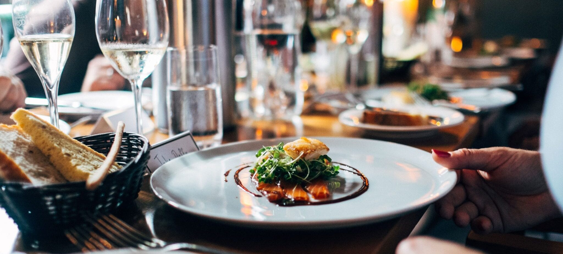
Input: At what distance from the camera does the sauce swirl @ (x=311, y=203) appear? Use a full sentence.
Output: From the lens, the sauce swirl @ (x=311, y=203) is about 52.5 centimetres away.
Input: Along the viewing direction, how far away is the microgreen garnish @ (x=290, y=166)? Use a full sentence.
Output: The microgreen garnish @ (x=290, y=166) lies at roughly 59.1 centimetres from the camera.
Input: Please tell me the depth of the gourmet plated dish @ (x=299, y=174) as seen from the camera. Use a full sentence.
Output: Along the camera's viewing axis, the gourmet plated dish @ (x=299, y=174) is 58.5 centimetres out.
Input: Distance of the bread slice @ (x=61, y=148) relative to the sauce swirl @ (x=311, y=203)? Use a full sentence.
Output: The sauce swirl @ (x=311, y=203) and the bread slice @ (x=61, y=148) are 21.4 centimetres apart.
Input: Give me the depth of the bread slice @ (x=61, y=148). Use a full sentence.
Output: Seen from the camera, the bread slice @ (x=61, y=148) lies at a depth of 50.8 centimetres.
